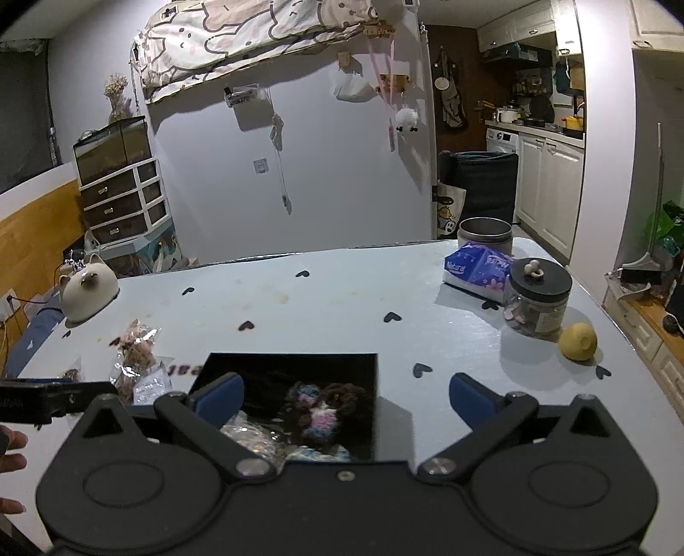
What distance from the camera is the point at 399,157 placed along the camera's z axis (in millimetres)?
1150

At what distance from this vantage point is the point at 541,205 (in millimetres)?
2022

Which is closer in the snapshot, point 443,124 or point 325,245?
point 325,245

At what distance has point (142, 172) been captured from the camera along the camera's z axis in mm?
1018

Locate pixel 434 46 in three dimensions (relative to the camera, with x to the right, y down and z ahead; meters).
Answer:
(0.863, -2.533, 2.391)

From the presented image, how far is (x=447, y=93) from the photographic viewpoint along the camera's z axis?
2.651 meters

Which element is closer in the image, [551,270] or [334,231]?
[551,270]

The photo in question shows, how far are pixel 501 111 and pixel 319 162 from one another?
2269 millimetres

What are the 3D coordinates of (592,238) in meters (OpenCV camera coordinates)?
(1.441, -0.352, 1.457)

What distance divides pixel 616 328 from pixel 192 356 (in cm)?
68.5

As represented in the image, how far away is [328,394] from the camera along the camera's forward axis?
0.969ft

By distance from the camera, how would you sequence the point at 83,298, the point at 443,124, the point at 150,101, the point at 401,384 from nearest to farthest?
the point at 401,384 < the point at 83,298 < the point at 150,101 < the point at 443,124

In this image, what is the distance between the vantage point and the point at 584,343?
33.2cm

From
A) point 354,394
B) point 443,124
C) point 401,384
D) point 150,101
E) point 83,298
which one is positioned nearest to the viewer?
point 354,394

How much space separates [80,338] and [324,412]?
632 mm

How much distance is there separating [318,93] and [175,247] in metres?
0.929

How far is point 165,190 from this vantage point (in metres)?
1.206

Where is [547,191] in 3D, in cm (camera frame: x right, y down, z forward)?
(144.2, -76.8, 189.7)

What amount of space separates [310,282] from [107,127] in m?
1.126

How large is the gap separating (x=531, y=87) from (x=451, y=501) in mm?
3466

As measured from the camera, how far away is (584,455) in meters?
0.049

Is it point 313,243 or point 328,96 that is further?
point 313,243

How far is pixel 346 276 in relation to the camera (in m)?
0.608
